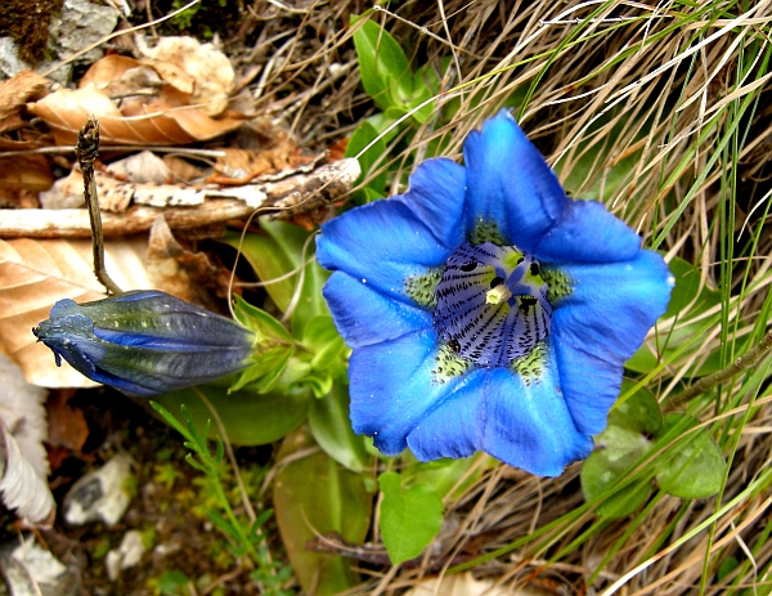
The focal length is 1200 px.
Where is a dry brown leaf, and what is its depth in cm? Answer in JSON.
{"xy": [126, 126], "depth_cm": 21.6}
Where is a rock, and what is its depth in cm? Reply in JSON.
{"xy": [99, 494], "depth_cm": 22.9}
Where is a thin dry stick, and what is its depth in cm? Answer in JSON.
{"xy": [91, 200], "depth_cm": 17.8}
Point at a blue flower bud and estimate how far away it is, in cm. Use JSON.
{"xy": [146, 343], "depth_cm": 17.9}
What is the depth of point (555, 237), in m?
0.163
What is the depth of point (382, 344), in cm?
17.5
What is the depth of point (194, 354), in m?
0.189
